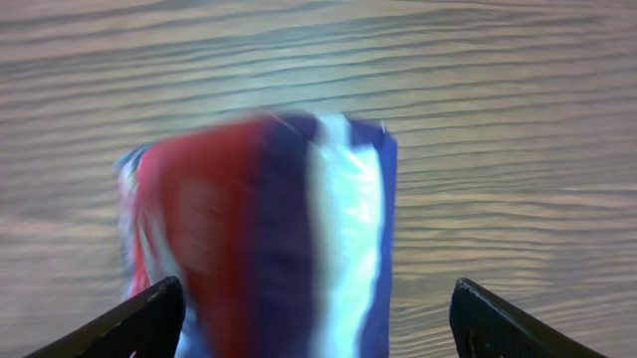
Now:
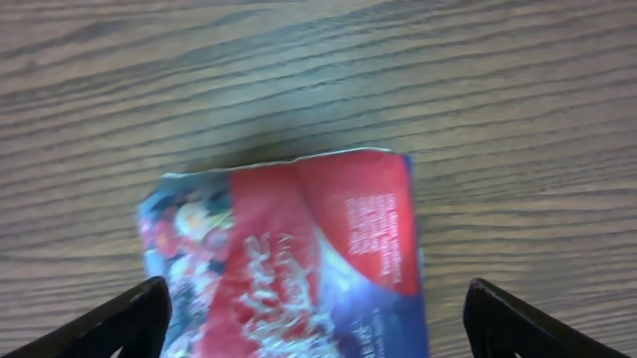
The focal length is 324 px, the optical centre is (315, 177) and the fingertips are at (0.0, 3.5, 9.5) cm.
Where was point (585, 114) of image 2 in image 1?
[602, 123]
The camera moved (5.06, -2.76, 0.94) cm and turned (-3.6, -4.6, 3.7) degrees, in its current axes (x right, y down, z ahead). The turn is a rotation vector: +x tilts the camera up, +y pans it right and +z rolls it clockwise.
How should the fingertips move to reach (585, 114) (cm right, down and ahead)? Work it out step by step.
In image 1: (602, 123)
Lens distortion: small
Without the rotation = (602, 123) rotated by (3.6, 4.6, -3.7) degrees = (652, 75)
Parallax in x = 652 - 585 = 67 px
Pixels from centre = 652 - 315 = 337 px
Depth = (focal length × move right - pixels from centre × move ahead) / parallax = (324 × 5.06 - 337 × 0.94) / 67 = (1639.44 - 316.78) / 67 = 1322.66 / 67 = 19.7 cm
Right of the camera ≈ 16.6 cm
Down from the camera ≈ -3.9 cm
From the fingertips = (right, down, depth) - fingertips = (16.6, -3.9, 19.7) - (0.0, 3.5, 9.5) = (16.6, -7.4, 10.2) cm
Would the fingertips close on that exact spot? no
